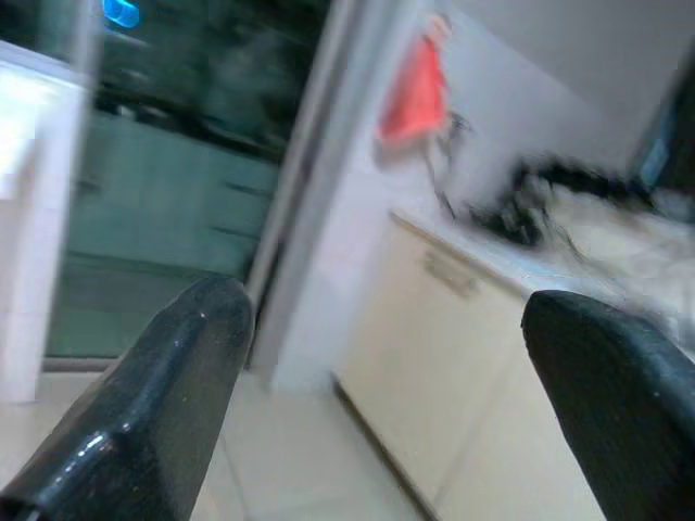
(1) What's the 3D distance the surface at (229, 361) to the surface at (631, 440)?
[a] 7cm [b] 5cm [c] 10cm [d] 14cm
Solution: [a]
(2) How far is the surface at (496, 294) to the surface at (628, 333)?
[a] 343cm [b] 627cm [c] 103cm [d] 188cm
Solution: [c]
(3) Find the distance between the surface at (515, 281) and the camera.
[a] 101cm [b] 68cm
Solution: [a]
(4) I'm trying to figure out how much farther back the surface at (228, 500) is than the surface at (631, 440). Any idea?
[a] 51cm [b] 96cm
Solution: [b]
(5) Work out how much farther the surface at (496, 294) lies from the camera than the surface at (229, 361) does.
[a] 97cm [b] 52cm
Solution: [a]
(6) Where along the depth axis is the surface at (628, 333), counting from the camera?
[a] 5cm [b] 7cm
Solution: [b]
